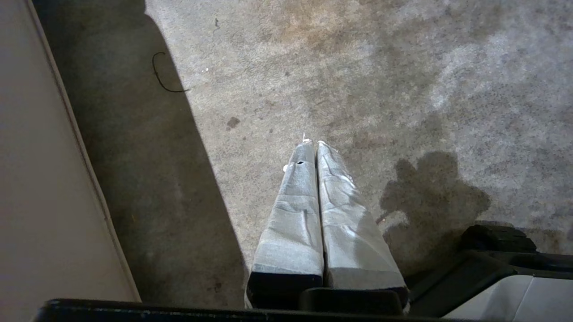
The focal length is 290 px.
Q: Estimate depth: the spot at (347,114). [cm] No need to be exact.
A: around 55 cm
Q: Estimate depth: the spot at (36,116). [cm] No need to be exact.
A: around 37 cm
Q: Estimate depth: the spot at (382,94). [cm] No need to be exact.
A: around 55 cm
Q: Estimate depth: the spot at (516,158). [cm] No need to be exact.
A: around 54 cm
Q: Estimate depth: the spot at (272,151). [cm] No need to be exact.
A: around 56 cm
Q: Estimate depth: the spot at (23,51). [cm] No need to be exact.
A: around 38 cm
